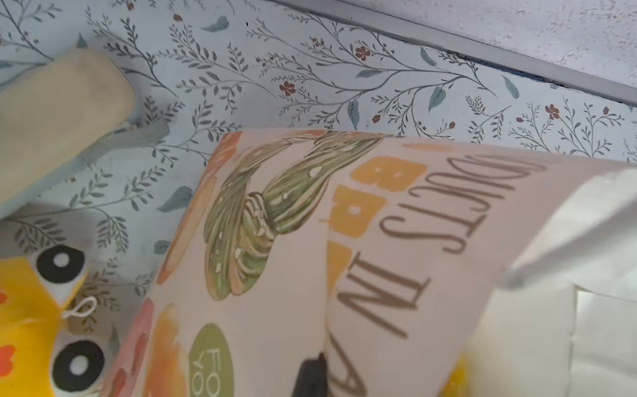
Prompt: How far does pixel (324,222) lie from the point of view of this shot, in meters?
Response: ~0.121 m

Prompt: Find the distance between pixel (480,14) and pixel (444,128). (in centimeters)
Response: ~14.1 cm

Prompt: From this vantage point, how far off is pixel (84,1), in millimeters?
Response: ~366 mm

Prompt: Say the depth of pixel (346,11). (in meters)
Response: ~0.432 m

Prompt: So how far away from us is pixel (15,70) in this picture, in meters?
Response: ~0.344 m

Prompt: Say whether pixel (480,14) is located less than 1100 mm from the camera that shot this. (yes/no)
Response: yes

